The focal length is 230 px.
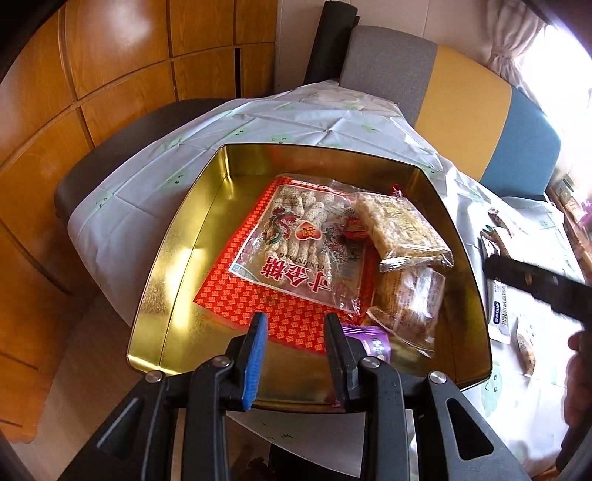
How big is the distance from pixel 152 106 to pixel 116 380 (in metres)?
1.01

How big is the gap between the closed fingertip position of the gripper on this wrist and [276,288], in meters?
0.07

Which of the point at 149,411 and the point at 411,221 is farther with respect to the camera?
the point at 411,221

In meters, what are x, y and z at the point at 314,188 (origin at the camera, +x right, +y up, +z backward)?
(0.025, 0.084, -0.264)

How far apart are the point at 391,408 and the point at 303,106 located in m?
0.61

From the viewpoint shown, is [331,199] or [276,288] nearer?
[276,288]

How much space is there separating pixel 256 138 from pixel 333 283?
0.31 metres

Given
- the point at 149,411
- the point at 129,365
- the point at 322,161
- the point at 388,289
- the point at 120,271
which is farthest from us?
the point at 322,161

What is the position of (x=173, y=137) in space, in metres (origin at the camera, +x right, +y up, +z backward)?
(-0.252, 0.253, -0.379)

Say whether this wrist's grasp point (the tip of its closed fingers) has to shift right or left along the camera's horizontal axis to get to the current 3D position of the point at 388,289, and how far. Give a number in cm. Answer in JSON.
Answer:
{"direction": "right", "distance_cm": 8.2}

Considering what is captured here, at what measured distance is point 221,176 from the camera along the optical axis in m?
0.28

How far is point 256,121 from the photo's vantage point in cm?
41.3

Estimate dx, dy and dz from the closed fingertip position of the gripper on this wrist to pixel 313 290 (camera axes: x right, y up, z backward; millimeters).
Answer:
(17, 7, -65)

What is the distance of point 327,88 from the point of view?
65.7 centimetres

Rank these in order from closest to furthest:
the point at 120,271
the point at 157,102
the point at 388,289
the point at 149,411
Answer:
1. the point at 149,411
2. the point at 388,289
3. the point at 120,271
4. the point at 157,102

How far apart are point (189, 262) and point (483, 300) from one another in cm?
34.4

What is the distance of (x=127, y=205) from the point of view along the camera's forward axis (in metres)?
0.26

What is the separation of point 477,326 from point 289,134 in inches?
16.10

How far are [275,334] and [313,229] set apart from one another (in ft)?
0.36

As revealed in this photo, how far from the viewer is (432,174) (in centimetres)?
34.1

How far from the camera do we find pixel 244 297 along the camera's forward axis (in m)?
0.19

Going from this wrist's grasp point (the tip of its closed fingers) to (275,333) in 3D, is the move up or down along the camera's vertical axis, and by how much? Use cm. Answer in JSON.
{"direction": "down", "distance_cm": 2.5}

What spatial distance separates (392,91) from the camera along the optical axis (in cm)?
69.0

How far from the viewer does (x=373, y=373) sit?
2.79 inches

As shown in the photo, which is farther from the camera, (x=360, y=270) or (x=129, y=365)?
(x=360, y=270)

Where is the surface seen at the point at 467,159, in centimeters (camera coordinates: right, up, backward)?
(74.2, 42.6, -69.6)

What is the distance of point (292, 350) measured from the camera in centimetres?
17.5
